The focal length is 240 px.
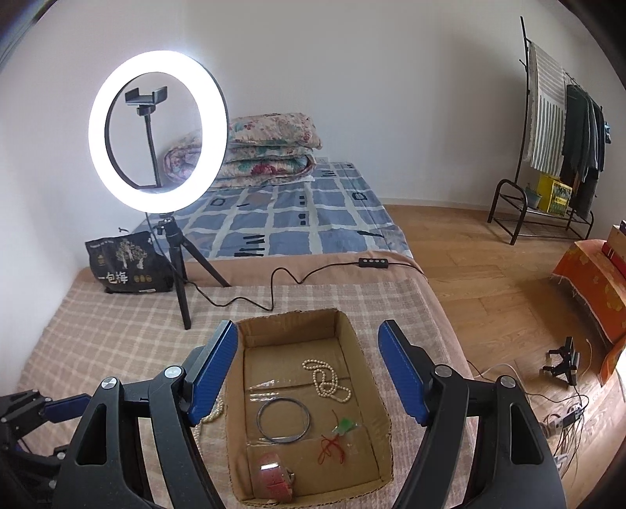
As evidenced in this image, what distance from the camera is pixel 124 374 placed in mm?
301

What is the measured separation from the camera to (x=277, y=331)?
1.184ft

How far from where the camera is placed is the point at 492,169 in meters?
1.40

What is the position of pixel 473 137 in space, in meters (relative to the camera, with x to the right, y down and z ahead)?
(1.208, -0.897, 1.283)

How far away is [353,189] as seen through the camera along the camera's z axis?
1.02 meters

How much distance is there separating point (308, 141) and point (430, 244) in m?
0.85

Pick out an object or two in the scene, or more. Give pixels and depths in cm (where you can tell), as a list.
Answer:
- dark bangle (284,421)
- short pearl strand (327,380)
- red watch (272,476)
- black snack bag (125,262): 43.8 cm
- tripod (178,270): 39.0 cm
- shallow cardboard box (358,356): 29.6 cm

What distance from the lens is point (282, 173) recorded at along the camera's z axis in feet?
3.46

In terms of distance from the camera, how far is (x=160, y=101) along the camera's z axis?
21.6cm

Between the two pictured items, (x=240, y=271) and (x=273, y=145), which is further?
(x=273, y=145)

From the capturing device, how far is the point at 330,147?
4.724ft

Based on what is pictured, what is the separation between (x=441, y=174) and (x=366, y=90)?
810 mm

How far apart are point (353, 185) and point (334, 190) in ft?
0.40

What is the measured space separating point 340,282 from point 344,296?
4.6 centimetres

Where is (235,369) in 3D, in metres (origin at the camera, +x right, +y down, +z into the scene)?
(-0.100, 0.151, 0.298)

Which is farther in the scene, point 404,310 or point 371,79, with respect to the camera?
point 371,79

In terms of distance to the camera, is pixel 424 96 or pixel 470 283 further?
pixel 424 96

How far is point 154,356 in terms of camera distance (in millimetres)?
343
